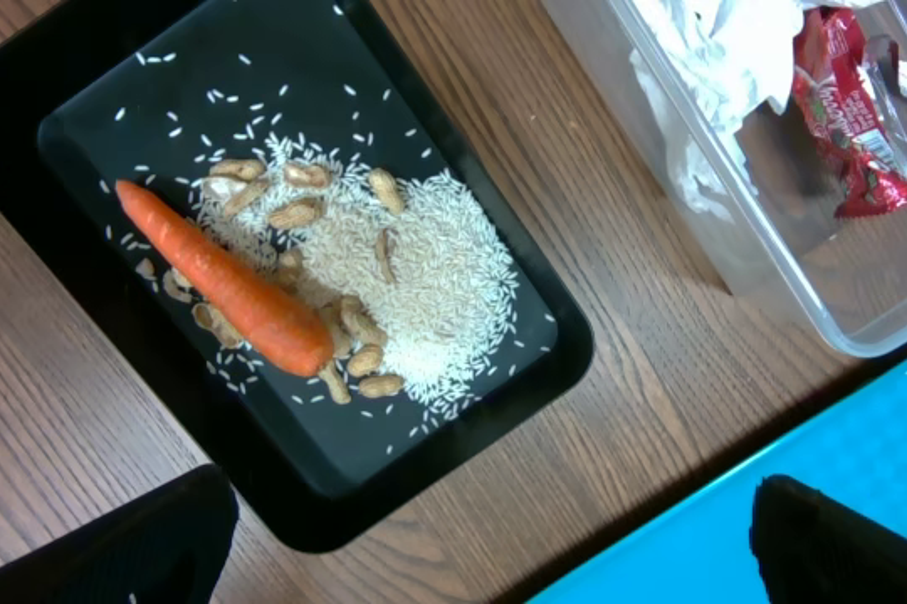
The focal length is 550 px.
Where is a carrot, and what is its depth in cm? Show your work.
Location: (283, 328)
Edge pixels: (128, 216), (325, 361)
Size in the image = √((325 - 128)² + (361 - 216)²) = 245 px
Physical size ≈ 12.2 cm
Distance = focal length · physical size / size in the image = 550 · 12.2 / 245 = 27.4 cm
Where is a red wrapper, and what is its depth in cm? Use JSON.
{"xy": [875, 168], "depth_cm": 24.3}
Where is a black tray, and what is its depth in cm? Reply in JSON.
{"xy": [316, 504], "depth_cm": 30.4}
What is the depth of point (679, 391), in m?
0.316
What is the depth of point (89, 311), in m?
0.250
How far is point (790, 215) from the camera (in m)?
0.307
